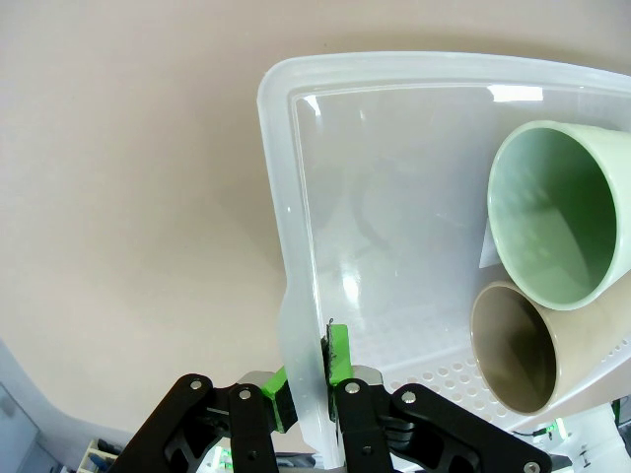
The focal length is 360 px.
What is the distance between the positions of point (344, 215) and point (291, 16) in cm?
11.8

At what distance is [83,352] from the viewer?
0.33 meters

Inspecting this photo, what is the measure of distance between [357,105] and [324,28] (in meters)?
0.06

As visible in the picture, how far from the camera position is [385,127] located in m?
0.17

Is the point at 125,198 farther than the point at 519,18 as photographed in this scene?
Yes

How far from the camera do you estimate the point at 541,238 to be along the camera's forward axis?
16.7cm

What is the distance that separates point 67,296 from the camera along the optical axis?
0.946 feet

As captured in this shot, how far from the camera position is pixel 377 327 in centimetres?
23.3

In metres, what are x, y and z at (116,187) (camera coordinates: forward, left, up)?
(0.230, 0.144, 0.039)

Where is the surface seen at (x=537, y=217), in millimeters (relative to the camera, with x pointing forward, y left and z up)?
(172, -123, 13)

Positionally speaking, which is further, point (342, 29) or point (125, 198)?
point (125, 198)

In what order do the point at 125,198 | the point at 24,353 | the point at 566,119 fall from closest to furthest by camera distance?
the point at 566,119, the point at 125,198, the point at 24,353

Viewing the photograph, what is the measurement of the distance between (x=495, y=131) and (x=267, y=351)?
0.806 feet

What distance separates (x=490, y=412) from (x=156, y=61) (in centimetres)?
30.9

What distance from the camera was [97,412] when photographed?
39.8cm

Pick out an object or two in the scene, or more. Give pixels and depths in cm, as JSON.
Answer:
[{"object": "basket floor", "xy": [394, 217], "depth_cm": 19.7}]

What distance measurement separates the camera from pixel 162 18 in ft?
0.56

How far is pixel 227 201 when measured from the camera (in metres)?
0.23
